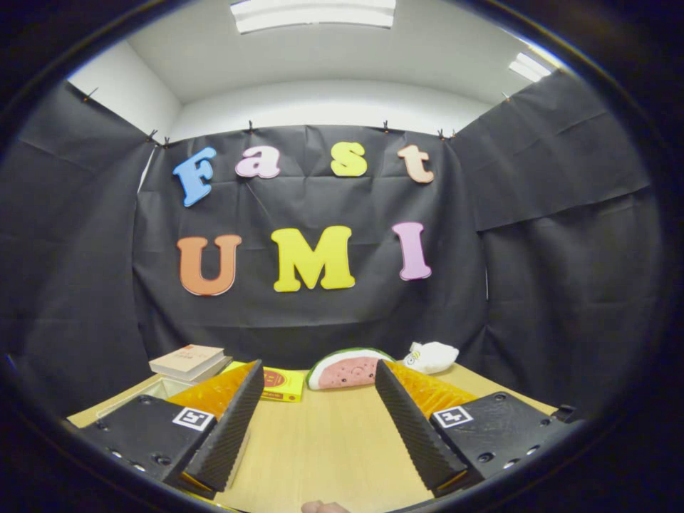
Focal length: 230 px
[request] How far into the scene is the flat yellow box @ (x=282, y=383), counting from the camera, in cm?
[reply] I'd estimate 57.5 cm.
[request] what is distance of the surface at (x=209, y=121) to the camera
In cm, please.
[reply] I'd say 105.2 cm.
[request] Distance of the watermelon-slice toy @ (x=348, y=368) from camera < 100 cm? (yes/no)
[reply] Yes.
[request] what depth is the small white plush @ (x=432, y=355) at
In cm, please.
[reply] I'd say 64.5 cm.
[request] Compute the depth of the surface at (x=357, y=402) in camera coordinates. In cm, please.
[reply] Close to 53.0 cm.
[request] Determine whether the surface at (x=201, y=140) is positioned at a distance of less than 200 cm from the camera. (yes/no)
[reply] Yes.
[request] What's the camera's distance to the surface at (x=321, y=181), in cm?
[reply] 105.0 cm from the camera.
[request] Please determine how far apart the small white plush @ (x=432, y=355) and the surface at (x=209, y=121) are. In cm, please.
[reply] Around 185.5 cm.
